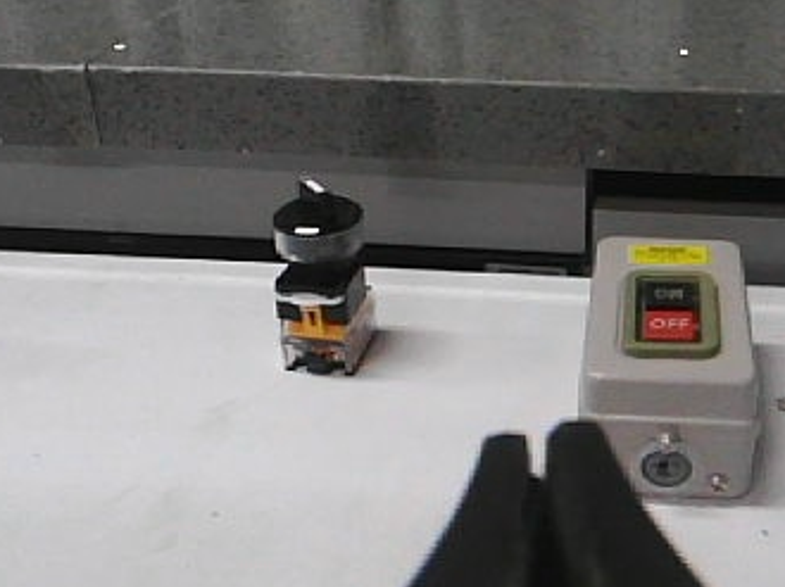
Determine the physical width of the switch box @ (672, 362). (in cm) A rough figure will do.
approximately 6 cm
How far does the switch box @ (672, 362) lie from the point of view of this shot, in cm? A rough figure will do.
approximately 38 cm
